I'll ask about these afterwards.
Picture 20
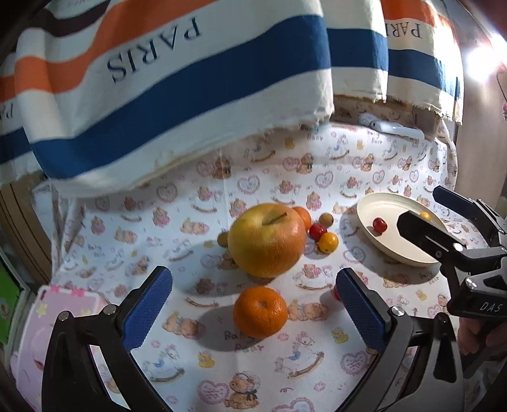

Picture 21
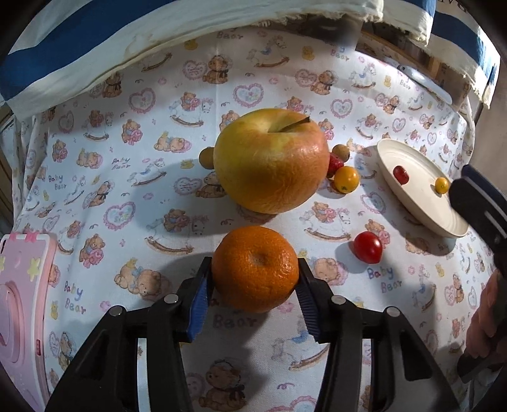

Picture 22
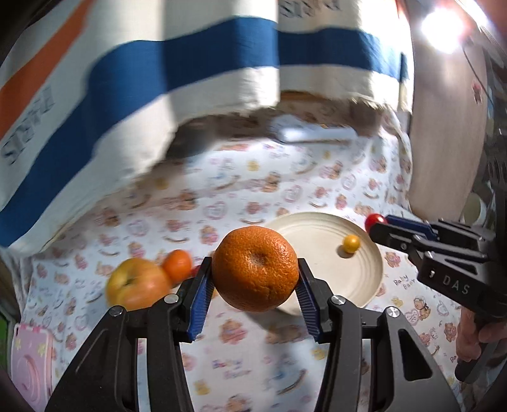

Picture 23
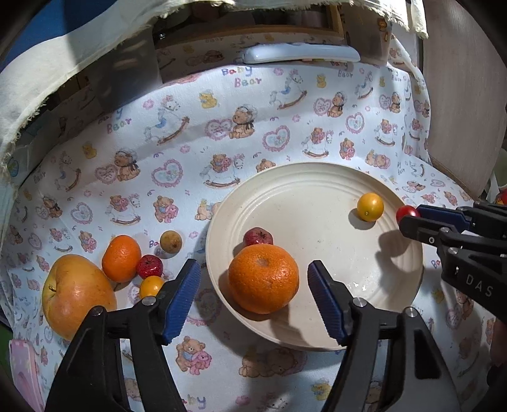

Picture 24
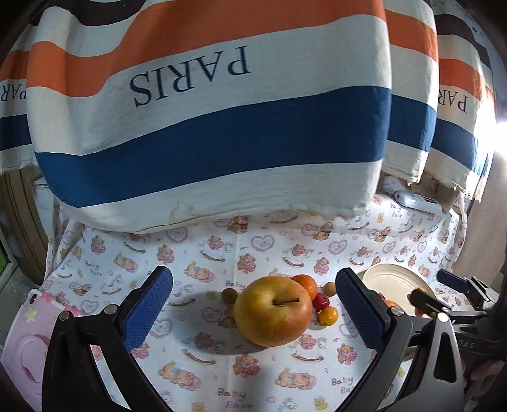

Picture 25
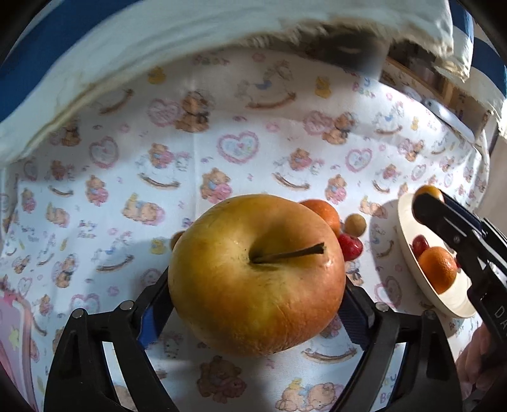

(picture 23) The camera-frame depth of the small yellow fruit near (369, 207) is 15.9 centimeters.
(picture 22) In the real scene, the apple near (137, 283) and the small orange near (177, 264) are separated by 7.2 centimeters, point to point.
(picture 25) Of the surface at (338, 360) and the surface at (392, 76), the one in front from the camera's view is the surface at (338, 360).
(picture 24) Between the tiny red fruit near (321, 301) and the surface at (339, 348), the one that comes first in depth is the surface at (339, 348).
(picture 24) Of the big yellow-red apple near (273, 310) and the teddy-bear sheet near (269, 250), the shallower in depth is the big yellow-red apple.
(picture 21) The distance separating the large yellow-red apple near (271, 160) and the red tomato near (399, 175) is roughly 19.9 centimeters.
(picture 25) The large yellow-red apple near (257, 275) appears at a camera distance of 6.9 centimeters.
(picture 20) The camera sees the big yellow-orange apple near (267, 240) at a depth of 18.2 centimeters.
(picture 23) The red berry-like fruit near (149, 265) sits 15.8 centimeters from the camera.
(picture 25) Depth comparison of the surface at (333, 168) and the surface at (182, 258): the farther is the surface at (333, 168).
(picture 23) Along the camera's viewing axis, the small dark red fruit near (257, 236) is 15.7 centimeters out.
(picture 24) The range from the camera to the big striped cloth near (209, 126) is 16.8 centimeters.
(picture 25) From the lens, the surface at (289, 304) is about 6.2 centimeters away.
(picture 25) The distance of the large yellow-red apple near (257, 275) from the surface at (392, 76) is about 36.3 centimeters.
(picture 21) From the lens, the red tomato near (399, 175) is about 19.5 centimeters away.
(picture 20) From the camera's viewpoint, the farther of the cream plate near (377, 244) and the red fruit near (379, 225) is the red fruit.
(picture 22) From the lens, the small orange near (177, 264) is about 23.7 centimeters away.
